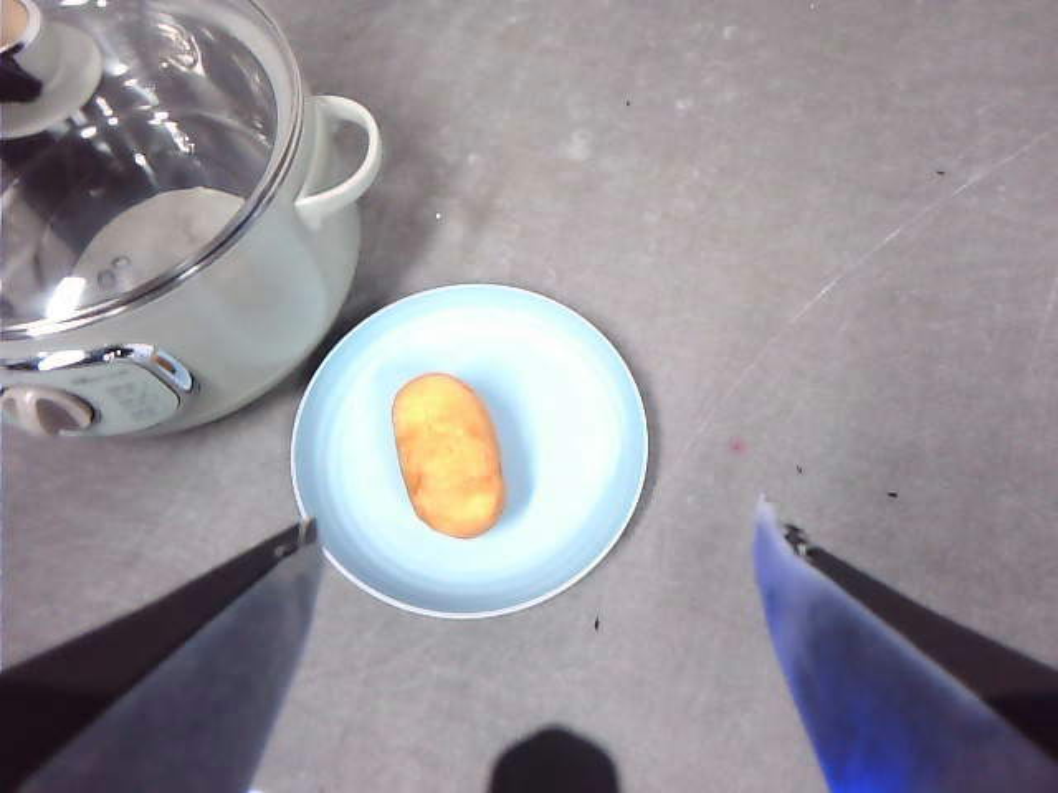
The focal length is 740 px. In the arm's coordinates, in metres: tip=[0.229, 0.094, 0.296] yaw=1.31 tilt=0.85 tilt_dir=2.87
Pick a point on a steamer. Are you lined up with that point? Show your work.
Steamer: at (283, 314)
Where the gripper would land if lowered vertically: (527, 699)
Gap right in the picture: about -0.134 m
Gap up in the picture: about 0.180 m
Picture right, in the arm's axes = (cos(yaw), sin(yaw)) = (cos(1.31), sin(1.31)) = (0.258, 0.966)
Picture up, in the arm's axes = (-sin(yaw), cos(yaw)) = (-0.966, 0.258)
Move = gap right * picture right + gap up * picture up = -0.134 * (0.258, 0.966) + 0.180 * (-0.966, 0.258) = (-0.208, -0.083) m
New position = tip + move = (0.229, 0.094) + (-0.208, -0.083) = (0.021, 0.011) m
Length of the move = sqrt((-0.208)^2 + (-0.083)^2) = 0.224 m
Lined up (within 0.02 m)? 0.224 >= 0.02, so no
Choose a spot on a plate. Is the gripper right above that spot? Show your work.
Plate: at (561, 379)
Where the gripper would land if lowered vertically: (527, 699)
Gap right in the picture: about 0.016 m
Gap up in the picture: about 0.179 m
Picture right, in the arm's axes = (cos(yaw), sin(yaw)) = (cos(1.31), sin(1.31)) = (0.258, 0.966)
Picture up, in the arm's axes = (-sin(yaw), cos(yaw)) = (-0.966, 0.258)
Move = gap right * picture right + gap up * picture up = 0.016 * (0.258, 0.966) + 0.179 * (-0.966, 0.258) = (-0.169, 0.062) m
New position = tip + move = (0.229, 0.094) + (-0.169, 0.062) = (0.060, 0.156) m
Length of the move = sqrt((-0.169)^2 + 0.062^2) = 0.180 m
Lined up (within 0.02 m)? 0.180 >= 0.02, so no
